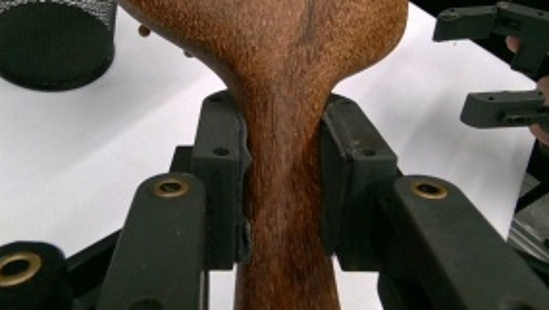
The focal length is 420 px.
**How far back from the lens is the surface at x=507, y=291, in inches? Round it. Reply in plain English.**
The distance from the camera to the surface at x=507, y=291 is 2 in.

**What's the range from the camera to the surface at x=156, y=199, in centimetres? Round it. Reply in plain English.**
From where the picture was taken, the surface at x=156, y=199 is about 7 cm away.

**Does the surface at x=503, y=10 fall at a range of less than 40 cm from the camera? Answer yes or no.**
Yes.

